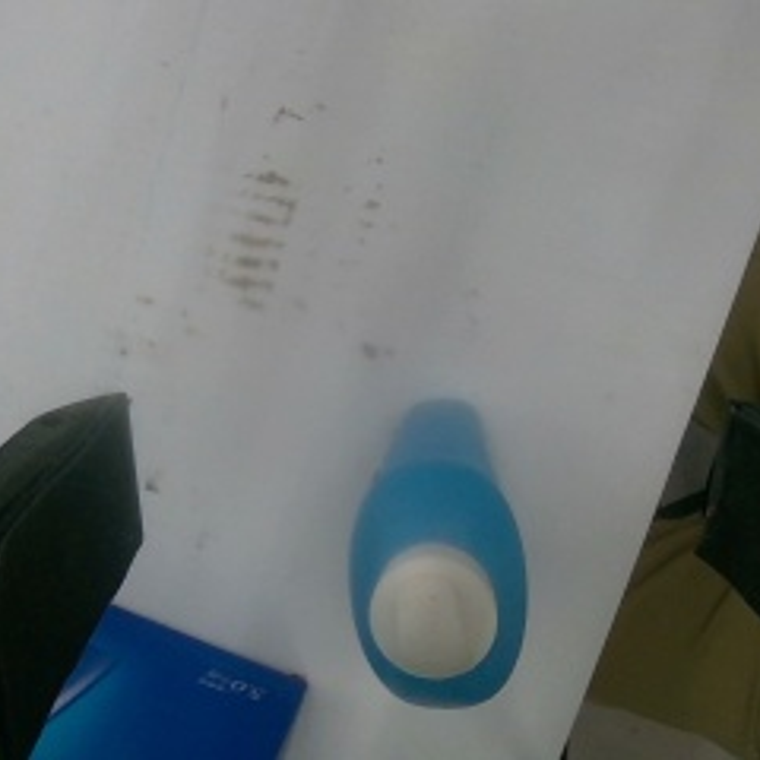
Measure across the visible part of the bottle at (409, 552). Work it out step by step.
Real span ≈ 4.9 cm
Opposite edges: (349, 552), (520, 552)
Apparent span = 520 - 349 = 171 px
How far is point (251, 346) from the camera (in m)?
0.370
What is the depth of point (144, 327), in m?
0.379
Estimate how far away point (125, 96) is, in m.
0.370
